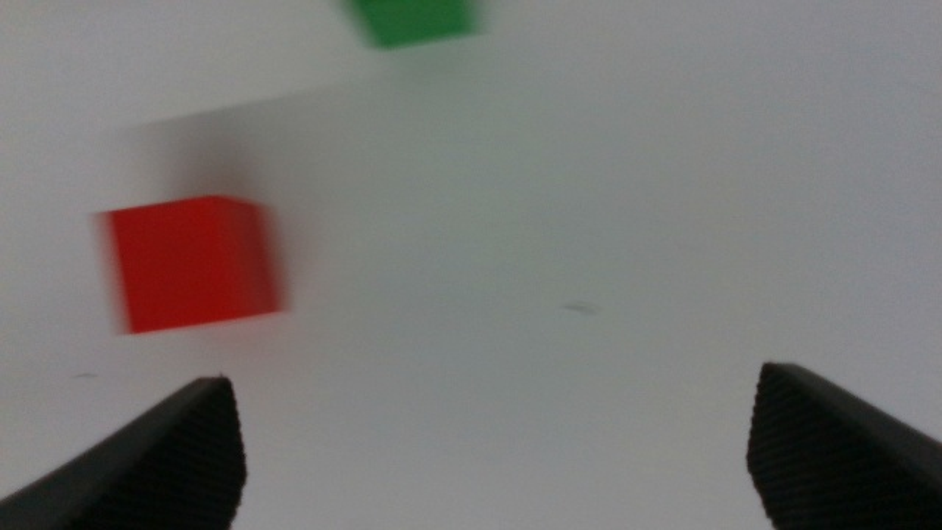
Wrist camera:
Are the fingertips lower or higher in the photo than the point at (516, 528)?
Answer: In the photo, the fingertips appear higher than the point at (516, 528).
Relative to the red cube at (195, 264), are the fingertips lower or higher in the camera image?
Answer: The fingertips are lower in the camera image.
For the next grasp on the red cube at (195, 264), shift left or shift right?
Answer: It's left for the red cube at (195, 264).
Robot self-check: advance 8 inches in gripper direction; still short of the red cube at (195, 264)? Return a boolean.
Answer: false
